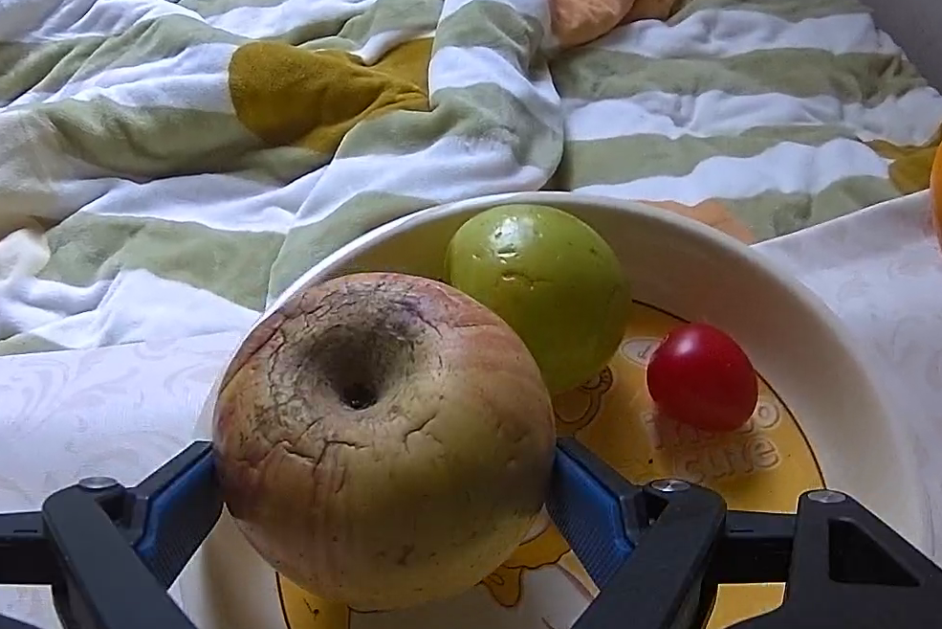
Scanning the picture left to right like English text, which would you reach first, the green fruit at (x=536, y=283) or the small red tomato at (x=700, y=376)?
The green fruit.
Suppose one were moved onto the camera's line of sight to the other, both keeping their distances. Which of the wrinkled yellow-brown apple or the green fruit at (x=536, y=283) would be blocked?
The green fruit.
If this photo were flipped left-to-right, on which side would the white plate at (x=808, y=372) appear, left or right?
Left.
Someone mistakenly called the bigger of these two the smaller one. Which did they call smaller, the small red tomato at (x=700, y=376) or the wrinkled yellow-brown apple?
The wrinkled yellow-brown apple.
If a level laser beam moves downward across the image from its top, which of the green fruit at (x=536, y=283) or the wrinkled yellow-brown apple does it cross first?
The green fruit.
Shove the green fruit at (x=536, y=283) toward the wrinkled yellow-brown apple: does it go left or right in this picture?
Left.
